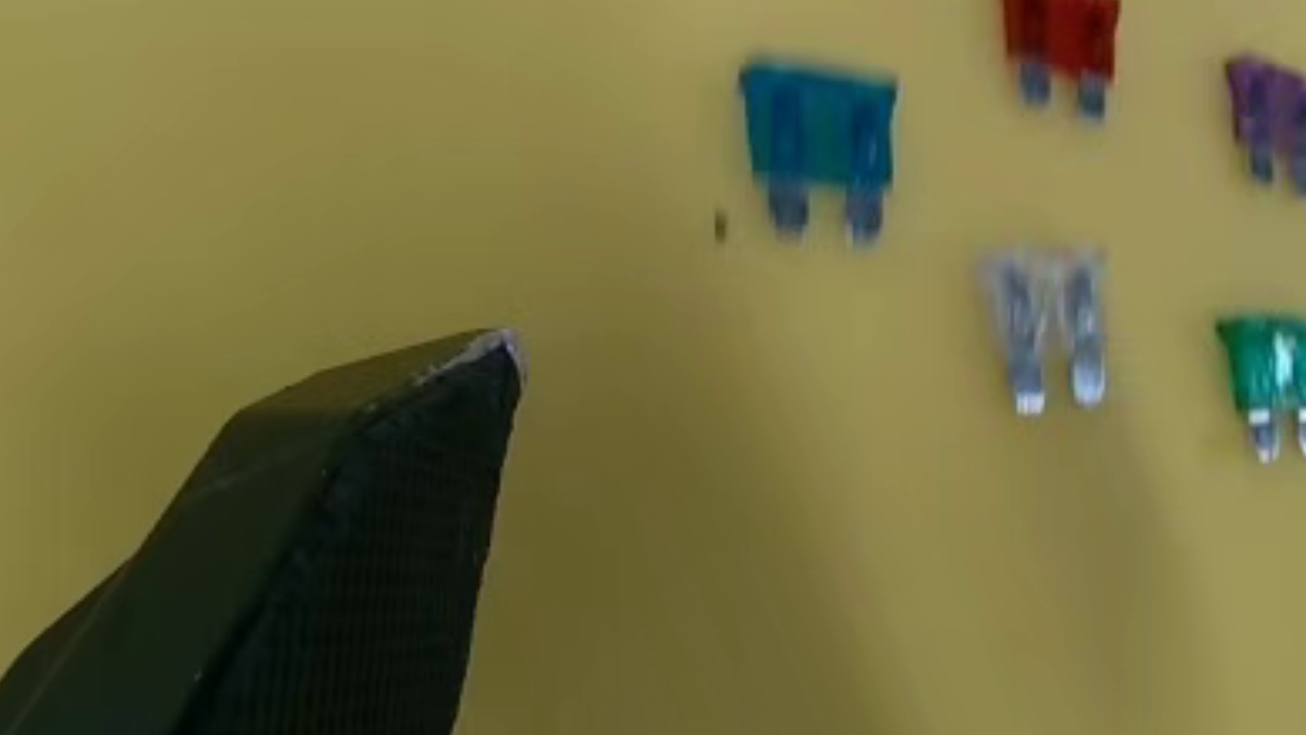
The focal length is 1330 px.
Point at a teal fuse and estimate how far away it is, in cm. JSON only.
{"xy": [1274, 354], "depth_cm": 17.9}
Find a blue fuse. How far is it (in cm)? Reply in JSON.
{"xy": [820, 125], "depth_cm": 15.1}
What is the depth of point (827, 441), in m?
0.142
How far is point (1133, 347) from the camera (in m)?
0.170
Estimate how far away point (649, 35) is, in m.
0.144
